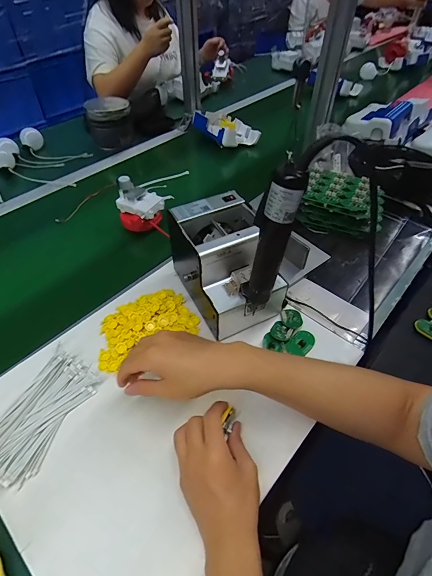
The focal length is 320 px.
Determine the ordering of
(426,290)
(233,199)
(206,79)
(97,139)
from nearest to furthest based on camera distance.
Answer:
(233,199) < (426,290) < (97,139) < (206,79)

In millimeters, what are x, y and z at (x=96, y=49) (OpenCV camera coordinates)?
(-403, -804, 1093)

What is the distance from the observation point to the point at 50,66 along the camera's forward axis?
5.656 feet

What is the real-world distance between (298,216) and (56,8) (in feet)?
5.718

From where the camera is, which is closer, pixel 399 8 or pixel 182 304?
pixel 182 304

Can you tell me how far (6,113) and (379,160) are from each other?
5.848ft

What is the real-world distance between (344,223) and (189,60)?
0.647 meters

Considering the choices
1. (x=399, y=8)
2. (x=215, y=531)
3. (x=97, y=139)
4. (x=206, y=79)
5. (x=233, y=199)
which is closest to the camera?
(x=215, y=531)

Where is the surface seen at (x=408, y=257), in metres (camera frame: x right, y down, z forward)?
(0.384, -0.060, 0.646)

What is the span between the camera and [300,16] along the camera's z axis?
1.586 meters

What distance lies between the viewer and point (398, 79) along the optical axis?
1446mm

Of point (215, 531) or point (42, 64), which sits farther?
point (42, 64)

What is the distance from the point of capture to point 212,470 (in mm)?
338

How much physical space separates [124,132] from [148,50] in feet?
1.011

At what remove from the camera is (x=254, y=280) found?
1.439ft

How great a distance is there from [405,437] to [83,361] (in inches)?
17.72

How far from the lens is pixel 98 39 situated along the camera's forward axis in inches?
42.70

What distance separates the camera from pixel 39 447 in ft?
1.361

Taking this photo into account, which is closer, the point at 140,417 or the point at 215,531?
the point at 215,531

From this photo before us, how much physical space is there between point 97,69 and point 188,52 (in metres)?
0.410

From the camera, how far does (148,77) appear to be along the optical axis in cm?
118.5

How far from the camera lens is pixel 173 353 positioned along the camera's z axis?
1.231 feet

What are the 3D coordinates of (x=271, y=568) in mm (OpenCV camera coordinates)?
(108, 540, 625)
